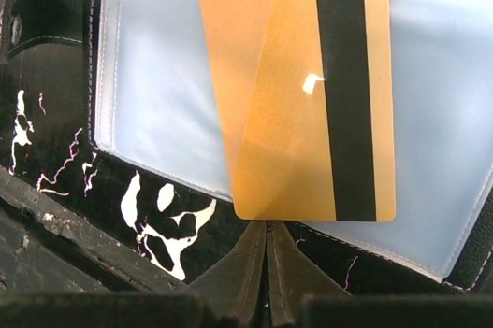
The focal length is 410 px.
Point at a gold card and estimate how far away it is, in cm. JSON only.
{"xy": [314, 174], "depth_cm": 12.8}
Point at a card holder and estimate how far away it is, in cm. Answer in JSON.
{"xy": [460, 228], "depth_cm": 12.5}
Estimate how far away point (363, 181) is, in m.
0.126
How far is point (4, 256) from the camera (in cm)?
22.4
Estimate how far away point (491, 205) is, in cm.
12.0
